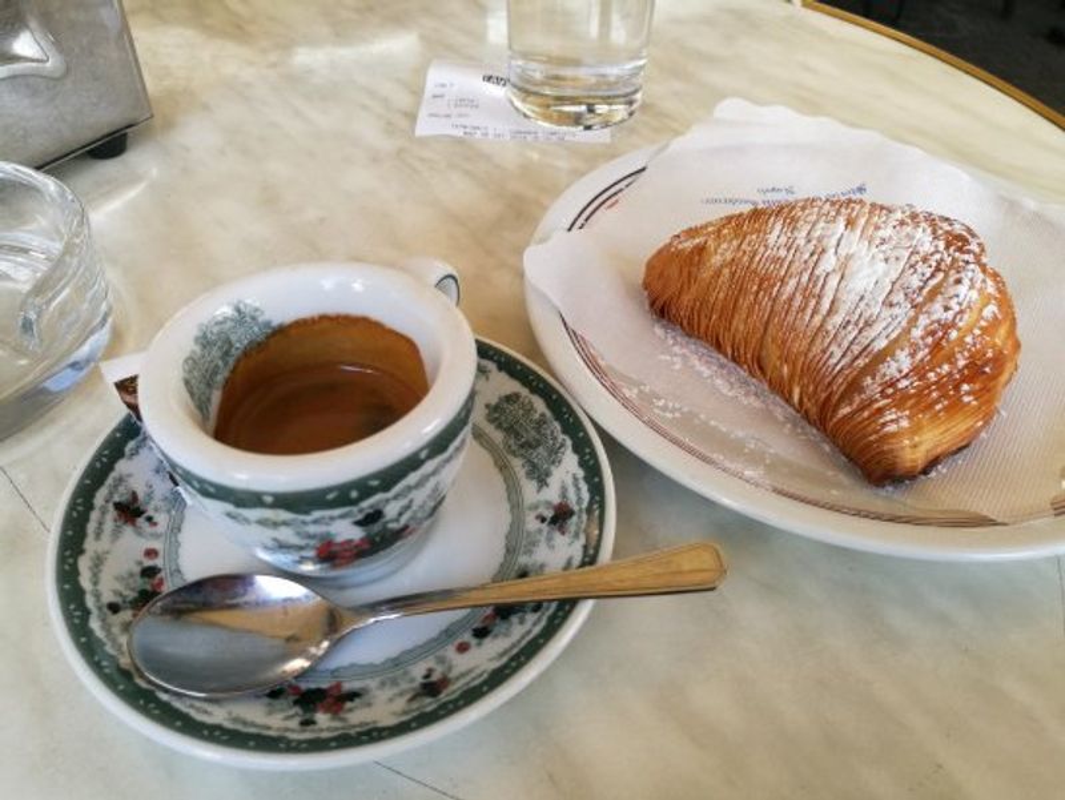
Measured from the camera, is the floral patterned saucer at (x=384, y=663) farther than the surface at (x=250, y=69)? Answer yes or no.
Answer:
no
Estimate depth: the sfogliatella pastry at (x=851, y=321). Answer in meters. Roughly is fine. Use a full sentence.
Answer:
In camera coordinates, the sfogliatella pastry at (x=851, y=321) has a depth of 0.35 m.
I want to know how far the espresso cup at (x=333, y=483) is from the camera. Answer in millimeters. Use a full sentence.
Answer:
The espresso cup at (x=333, y=483) appears at a camera distance of 264 mm.
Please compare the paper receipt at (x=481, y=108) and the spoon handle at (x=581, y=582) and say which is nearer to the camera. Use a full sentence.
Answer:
Comparing the paper receipt at (x=481, y=108) with the spoon handle at (x=581, y=582), the nearer to the camera is the spoon handle.
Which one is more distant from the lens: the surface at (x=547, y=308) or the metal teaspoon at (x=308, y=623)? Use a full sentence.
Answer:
Seen from the camera, of the surface at (x=547, y=308) and the metal teaspoon at (x=308, y=623) the further one is the surface at (x=547, y=308).
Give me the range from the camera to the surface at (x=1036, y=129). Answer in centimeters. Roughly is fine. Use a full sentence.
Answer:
From where the picture was taken, the surface at (x=1036, y=129) is about 49 cm away.
